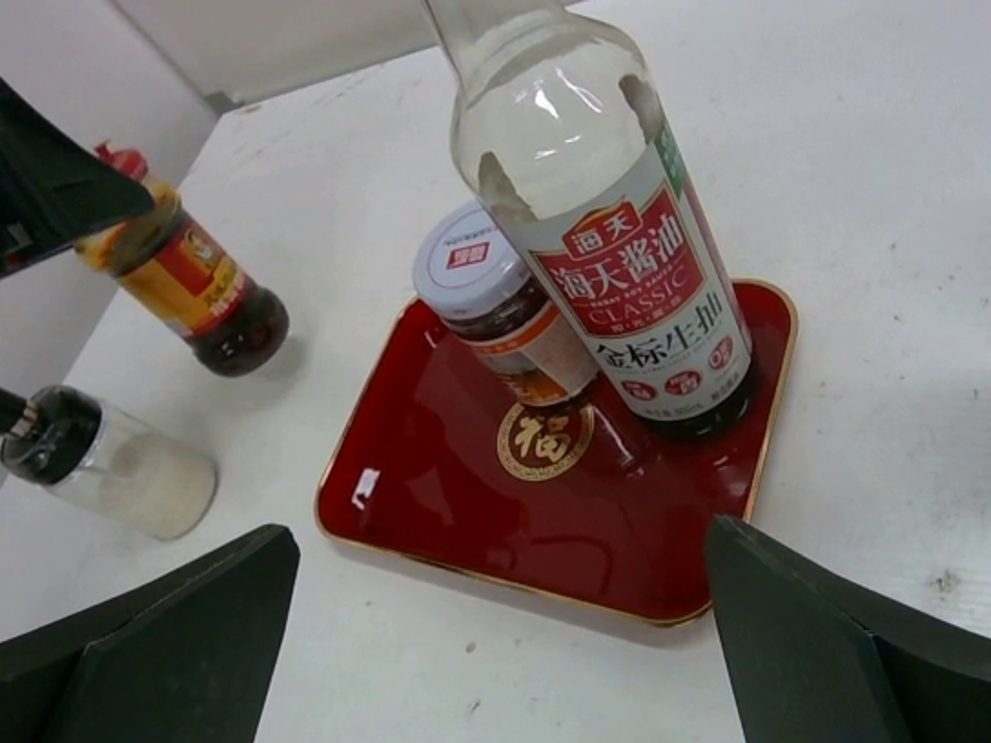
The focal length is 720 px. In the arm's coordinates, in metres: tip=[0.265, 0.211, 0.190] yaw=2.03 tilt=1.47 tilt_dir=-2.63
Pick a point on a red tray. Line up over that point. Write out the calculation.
Red tray: at (582, 508)
Where the gripper would land: (718, 709)
Error right in the picture ~ -0.048 m
Error up in the picture ~ 0.096 m
Picture right, in the arm's axes = (cos(yaw), sin(yaw)) = (cos(2.03), sin(2.03)) = (-0.443, 0.896)
Picture up, in the arm's axes = (-sin(yaw), cos(yaw)) = (-0.896, -0.443)
Move = error right * picture right + error up * picture up = -0.048 * (-0.443, 0.896) + 0.096 * (-0.896, -0.443) = (-0.065, -0.086) m
New position = tip + move = (0.265, 0.211) + (-0.065, -0.086) = (0.200, 0.125) m
Distance to move = sqrt((-0.065)**2 + (-0.086)**2) = 0.108 m
Lined up to begin with (within 0.02 m)? 0.108 >= 0.02, so no
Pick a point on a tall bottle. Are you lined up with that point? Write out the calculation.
Tall bottle: at (561, 141)
Where the gripper would land: (718, 709)
Error right in the picture ~ 0.023 m (measured in the arm's xy plane; from this camera angle, the point appears left of the landing spot)
Error up in the picture ~ 0.114 m
Picture right, in the arm's axes = (cos(yaw), sin(yaw)) = (cos(2.03), sin(2.03)) = (-0.443, 0.896)
Picture up, in the arm's axes = (-sin(yaw), cos(yaw)) = (-0.896, -0.443)
Move = error right * picture right + error up * picture up = 0.023 * (-0.443, 0.896) + 0.114 * (-0.896, -0.443) = (-0.112, -0.030) m
New position = tip + move = (0.265, 0.211) + (-0.112, -0.030) = (0.153, 0.181) m
Distance to move = sqrt((-0.112)**2 + (-0.030)**2) = 0.116 m
Lined up (within 0.02 m)? 0.116 >= 0.02, so no
